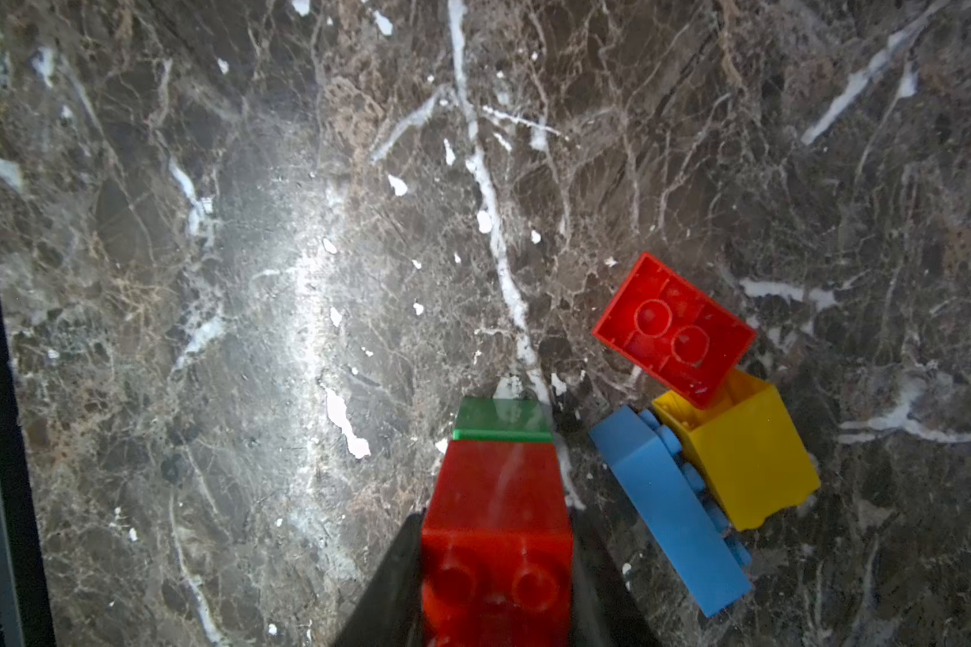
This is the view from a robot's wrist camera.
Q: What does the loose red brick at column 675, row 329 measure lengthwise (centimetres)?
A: 4.7 cm
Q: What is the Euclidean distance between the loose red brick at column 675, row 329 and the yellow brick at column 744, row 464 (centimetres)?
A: 4.7 cm
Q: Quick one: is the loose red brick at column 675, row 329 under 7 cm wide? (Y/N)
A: Y
